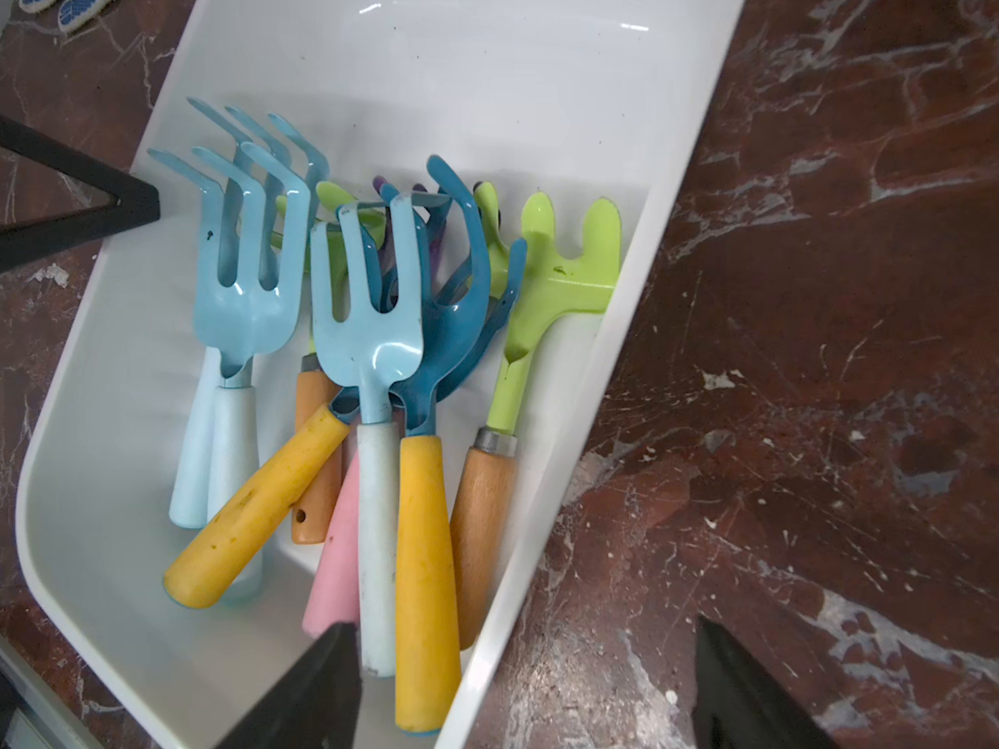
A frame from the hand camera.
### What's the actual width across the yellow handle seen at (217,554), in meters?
0.022 meters

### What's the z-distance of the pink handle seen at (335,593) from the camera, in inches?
8.0 inches

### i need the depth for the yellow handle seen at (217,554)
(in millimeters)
194 millimeters

